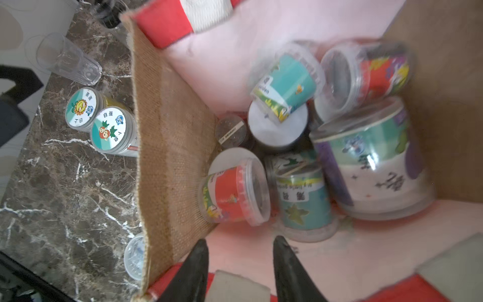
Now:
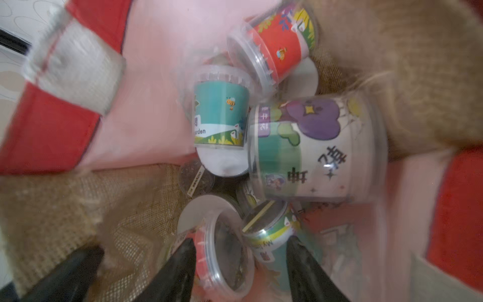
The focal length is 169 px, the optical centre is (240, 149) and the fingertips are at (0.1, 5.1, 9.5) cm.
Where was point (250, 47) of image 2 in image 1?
[356, 70]
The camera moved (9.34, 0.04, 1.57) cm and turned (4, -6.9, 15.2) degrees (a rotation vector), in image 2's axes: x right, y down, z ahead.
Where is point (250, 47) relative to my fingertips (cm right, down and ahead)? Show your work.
In image 1: (356, 70)
Lens distortion: small
Without the rotation = (356, 70) rotated by (-4, 6.9, -15.2) degrees = (358, 46)
Shift in x = 358 - 250 = 108 px
Pixels from centre = 358 - 240 = 118 px
Depth = (focal length * move right - pixels from centre * move ahead) / shift = (169 * 9.34 - 118 * 1.57) / 108 = (1578.46 - 185.26) / 108 = 1393.2 / 108 = 12.9 cm
Right of the camera ≈ 0.7 cm
Down from the camera ≈ -7.2 cm
Offset = (right, down, depth) - fingertips = (0.7, -7.2, 12.9) - (0.1, 5.1, 9.5) = (0.6, -12.3, 3.4) cm
Would the fingertips close on that exact spot? no
